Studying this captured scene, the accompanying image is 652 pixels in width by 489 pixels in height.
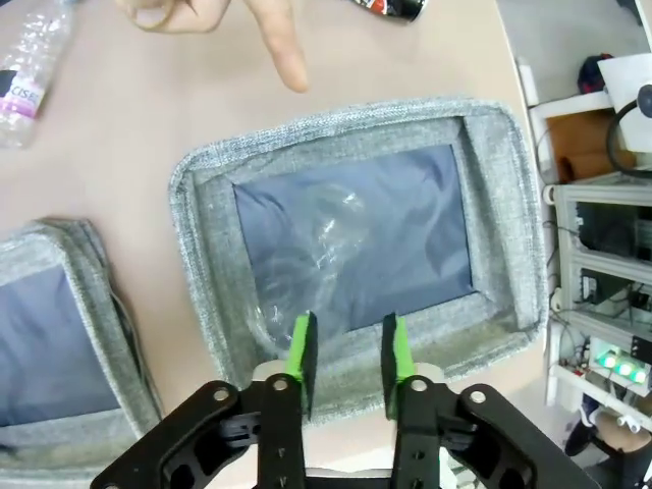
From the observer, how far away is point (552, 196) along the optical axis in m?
1.389

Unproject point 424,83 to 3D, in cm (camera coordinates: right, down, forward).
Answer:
(9.1, -16.3, 33.0)

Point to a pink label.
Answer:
(20, 100)

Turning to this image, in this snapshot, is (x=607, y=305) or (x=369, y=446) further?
(x=607, y=305)

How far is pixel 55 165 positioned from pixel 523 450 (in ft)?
1.245

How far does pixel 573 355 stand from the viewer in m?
1.619

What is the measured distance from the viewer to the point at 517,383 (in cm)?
41.8

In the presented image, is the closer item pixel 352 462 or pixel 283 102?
pixel 283 102

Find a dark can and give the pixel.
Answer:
(392, 9)

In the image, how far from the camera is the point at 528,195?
293mm

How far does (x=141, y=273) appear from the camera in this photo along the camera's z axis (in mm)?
300

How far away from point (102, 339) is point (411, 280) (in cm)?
27.6

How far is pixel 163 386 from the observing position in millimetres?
319

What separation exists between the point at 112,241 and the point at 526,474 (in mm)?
333

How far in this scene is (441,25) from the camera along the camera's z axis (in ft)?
1.067

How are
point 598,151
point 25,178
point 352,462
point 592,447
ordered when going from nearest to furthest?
point 25,178, point 352,462, point 598,151, point 592,447

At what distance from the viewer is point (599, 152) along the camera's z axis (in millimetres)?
1222

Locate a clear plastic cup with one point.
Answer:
(320, 238)

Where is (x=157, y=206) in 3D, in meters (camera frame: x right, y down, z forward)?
(-0.151, -0.037, 0.296)

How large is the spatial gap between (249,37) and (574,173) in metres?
1.527
